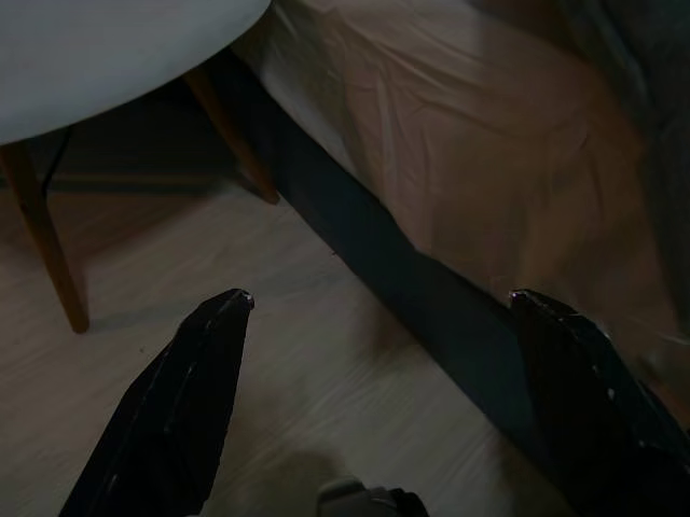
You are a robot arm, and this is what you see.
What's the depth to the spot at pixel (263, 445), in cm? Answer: 57.1 centimeters
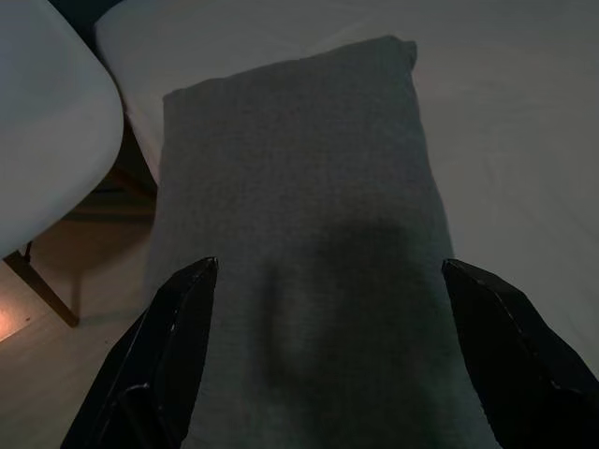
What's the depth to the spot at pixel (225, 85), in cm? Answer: 36.0 centimeters
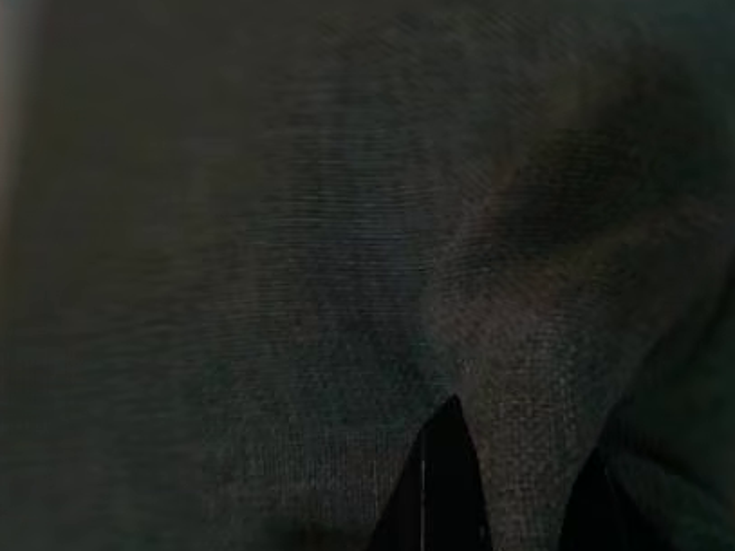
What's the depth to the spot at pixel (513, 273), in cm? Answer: 9.3 centimeters
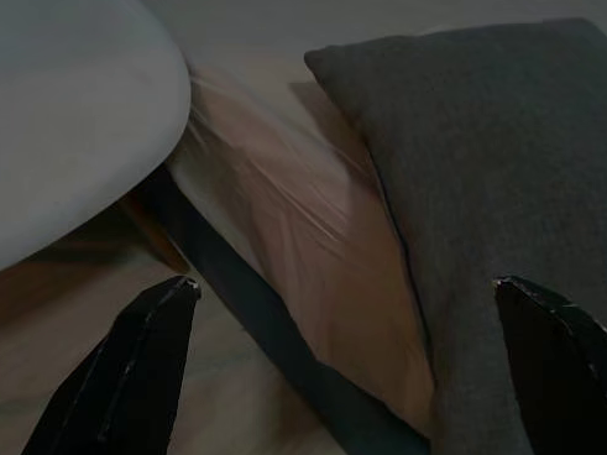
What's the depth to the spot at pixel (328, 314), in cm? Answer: 52.7 centimeters
